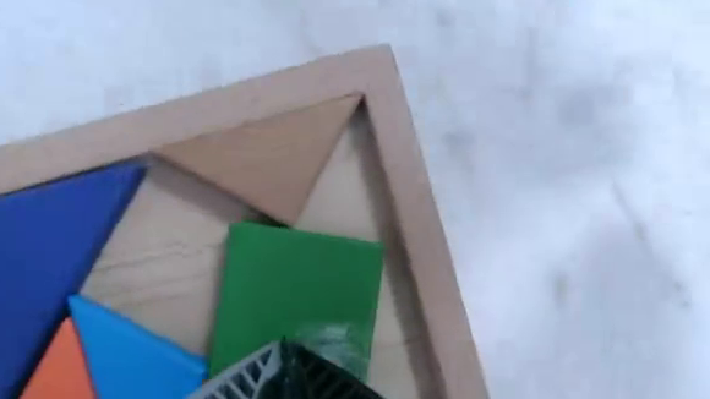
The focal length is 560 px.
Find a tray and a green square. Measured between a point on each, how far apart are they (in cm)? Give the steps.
Tray: at (418, 251), depth ≈ 11.5 cm
Green square: at (295, 288), depth ≈ 11.4 cm
Difference across the image ≈ 2.6 cm
Depth difference = 11.5 − 11.4 = 0.1 cm
Distance = √(difference across the image² + depth difference²) = √(2.6² + 0.1²) = 2.6 cm
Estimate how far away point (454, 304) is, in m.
0.115
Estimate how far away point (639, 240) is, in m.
0.125
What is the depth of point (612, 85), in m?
0.122
